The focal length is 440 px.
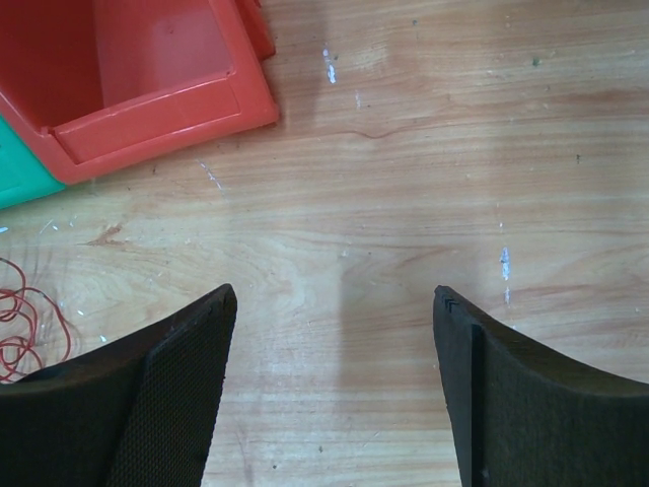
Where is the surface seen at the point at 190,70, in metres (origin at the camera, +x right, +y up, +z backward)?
(-0.078, 0.101, -0.258)

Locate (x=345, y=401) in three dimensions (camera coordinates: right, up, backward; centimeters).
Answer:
(1.0, -7.5, -20.7)

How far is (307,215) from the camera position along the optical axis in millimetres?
227

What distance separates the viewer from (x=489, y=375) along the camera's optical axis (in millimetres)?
89

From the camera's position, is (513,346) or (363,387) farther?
(363,387)

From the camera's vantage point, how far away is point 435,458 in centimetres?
19.2

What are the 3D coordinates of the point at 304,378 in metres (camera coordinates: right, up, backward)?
(-0.009, -0.066, -0.213)

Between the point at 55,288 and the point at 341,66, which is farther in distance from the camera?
the point at 55,288

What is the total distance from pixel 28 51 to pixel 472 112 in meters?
0.221

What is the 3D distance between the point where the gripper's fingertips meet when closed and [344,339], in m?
0.069

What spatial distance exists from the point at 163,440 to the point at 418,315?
136 mm

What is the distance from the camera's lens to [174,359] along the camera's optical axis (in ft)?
0.329

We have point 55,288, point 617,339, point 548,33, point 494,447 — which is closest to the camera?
point 494,447

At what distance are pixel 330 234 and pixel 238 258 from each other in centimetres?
5.0

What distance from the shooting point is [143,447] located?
86mm

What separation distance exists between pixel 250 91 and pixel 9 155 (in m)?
0.124

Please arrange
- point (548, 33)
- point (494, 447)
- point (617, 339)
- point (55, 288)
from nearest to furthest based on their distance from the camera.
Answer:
point (494, 447), point (617, 339), point (548, 33), point (55, 288)

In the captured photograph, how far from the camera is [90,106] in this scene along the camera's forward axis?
254 millimetres

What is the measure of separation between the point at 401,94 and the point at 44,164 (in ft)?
0.600

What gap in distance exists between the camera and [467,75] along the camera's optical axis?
0.715 feet

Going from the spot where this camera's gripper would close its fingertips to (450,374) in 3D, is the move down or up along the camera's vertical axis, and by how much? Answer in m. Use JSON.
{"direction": "down", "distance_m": 0.019}

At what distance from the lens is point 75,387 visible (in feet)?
0.223

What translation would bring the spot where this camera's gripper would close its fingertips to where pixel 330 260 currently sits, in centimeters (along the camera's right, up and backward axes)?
(-0.1, 1.0, -7.1)

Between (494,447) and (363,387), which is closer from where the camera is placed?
(494,447)

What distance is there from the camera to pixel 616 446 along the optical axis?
5.0 centimetres

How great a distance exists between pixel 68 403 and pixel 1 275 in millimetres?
257

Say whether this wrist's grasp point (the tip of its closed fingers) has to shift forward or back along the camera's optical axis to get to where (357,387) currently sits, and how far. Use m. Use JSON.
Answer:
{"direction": "forward", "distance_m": 0.057}
